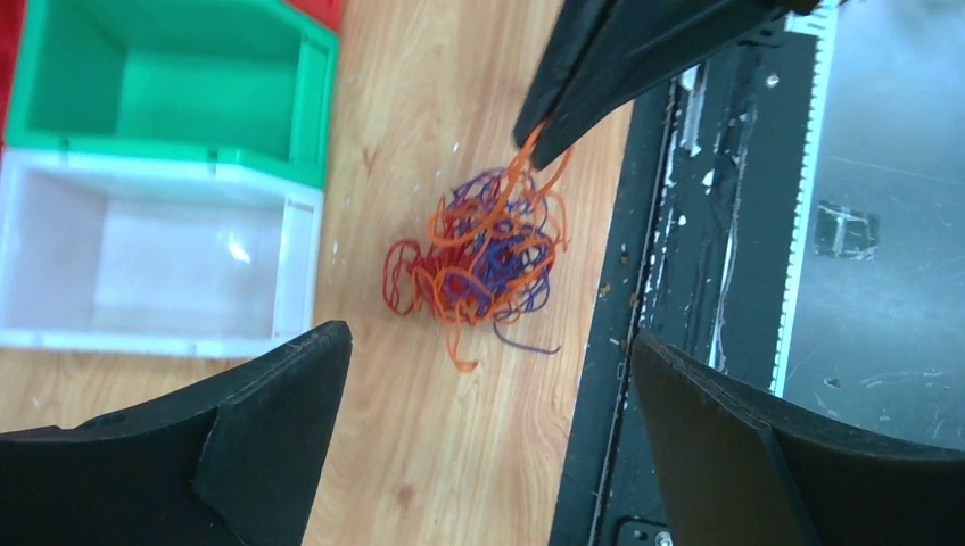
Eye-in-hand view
Give the lateral move that would center the gripper on the white bin at (x=158, y=250).

257 mm to the left

How far are the pincers' tips from the green bin at (x=182, y=80)?

381 mm

Would the white bin at (x=158, y=250) remain out ahead of the end effector after it moves 300 mm forward?

no

